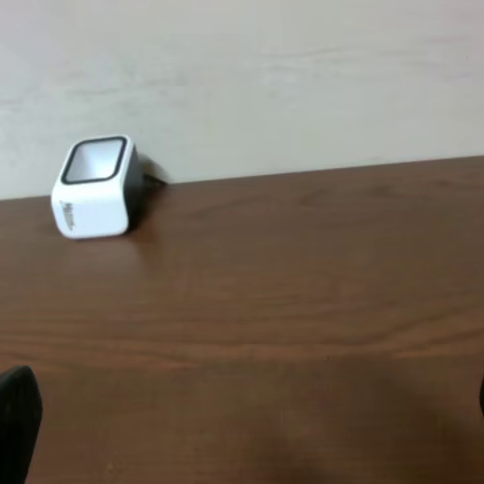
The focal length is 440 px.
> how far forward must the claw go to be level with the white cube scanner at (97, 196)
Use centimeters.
37.7 cm
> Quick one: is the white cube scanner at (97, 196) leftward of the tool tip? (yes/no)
yes
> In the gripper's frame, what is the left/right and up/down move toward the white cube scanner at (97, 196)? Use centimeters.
17.2 cm left / 8.3 cm down
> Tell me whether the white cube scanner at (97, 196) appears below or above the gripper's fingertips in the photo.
above
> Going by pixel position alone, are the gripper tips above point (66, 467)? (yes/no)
yes
